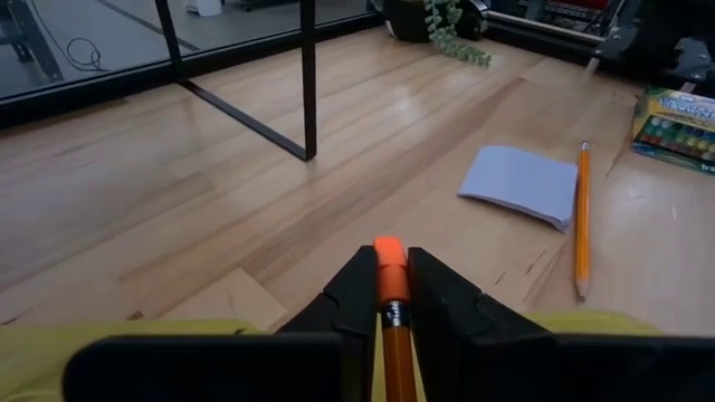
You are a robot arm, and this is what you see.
Operator: How far does the shaft near (x=392, y=334) lie from the point of view of this shot? No need to be exact. Say it as you would aloud.
Robot: Nine centimetres
Operator: Measure the straight-line distance from the shaft near (x=392, y=334) to the spot at pixel (x=447, y=251). No need to be exact. Say it as you would aloud.
Robot: Fourteen centimetres
Operator: Which is at a greater distance from the camera, the spot at pixel (x=468, y=168) or the spot at pixel (x=364, y=214)?
Robot: The spot at pixel (x=468, y=168)
Operator: What is the distance between the camera and the spot at pixel (x=389, y=202)? No need to be exact. Say it as you would aloud.
Robot: Twenty-six centimetres
